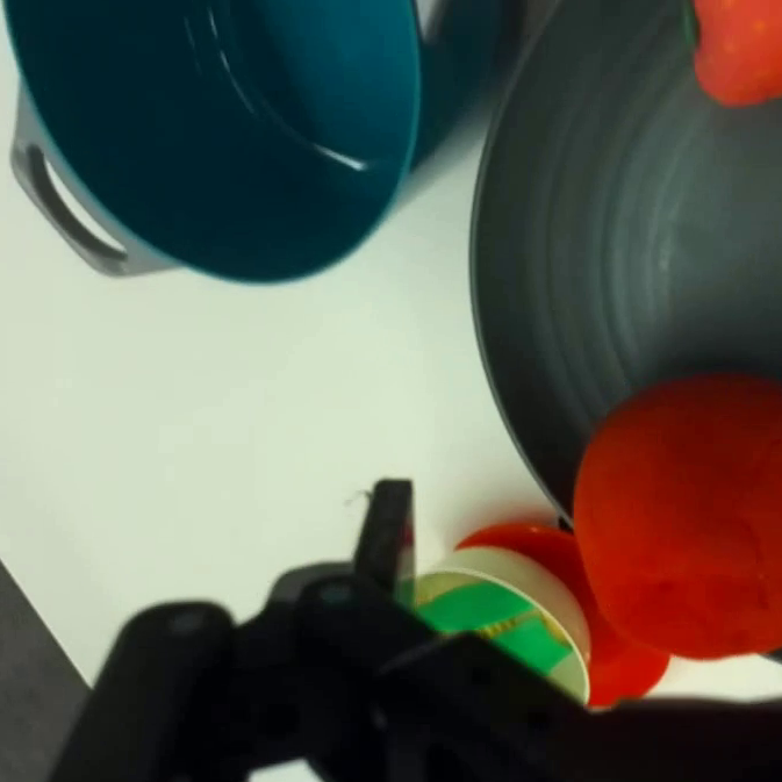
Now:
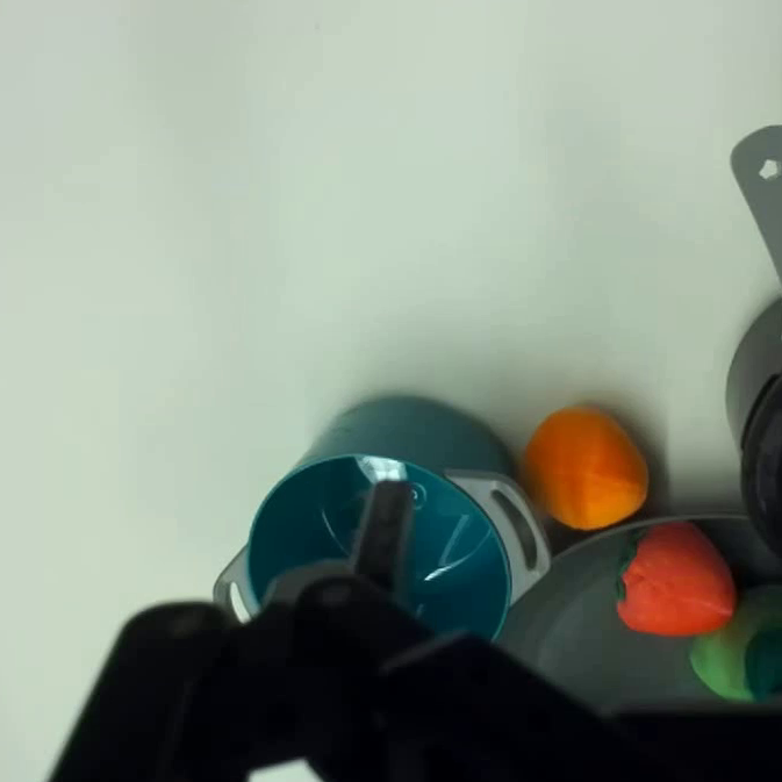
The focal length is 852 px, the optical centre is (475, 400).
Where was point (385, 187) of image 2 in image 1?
out of view
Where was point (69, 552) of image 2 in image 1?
[16, 260]
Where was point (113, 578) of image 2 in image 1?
[69, 284]
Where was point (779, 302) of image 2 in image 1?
out of view
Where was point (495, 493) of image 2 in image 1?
out of view
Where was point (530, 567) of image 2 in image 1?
out of view
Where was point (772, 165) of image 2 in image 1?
out of view
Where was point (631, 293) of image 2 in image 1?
out of view
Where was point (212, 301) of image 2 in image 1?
out of view
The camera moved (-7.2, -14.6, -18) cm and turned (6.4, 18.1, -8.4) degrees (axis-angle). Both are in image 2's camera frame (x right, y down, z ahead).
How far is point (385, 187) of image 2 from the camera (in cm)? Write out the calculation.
In image 1: out of view, so can't triangulate
Depth by eye ≈ 38.3 cm
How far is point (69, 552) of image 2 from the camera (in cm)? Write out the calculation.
In image 1: (16, 260)
Lens distortion: small
With the camera's turn undone = (16, 260) rotated by (-6.4, -18.1, 8.4) degrees = (-376, 229)
Disparity in x = -376 − 69 = -445 px
Pixels from centre = -376 − 475 = -851 px
Depth = (focal length × move right − pixels from centre × move ahead) / disparity = (852 × (-7.2) − (-851) × (-18)) / (-445) = (-6134.4 − 15318) / (-445) = -21452.4 / (-445) = 48.2 cm
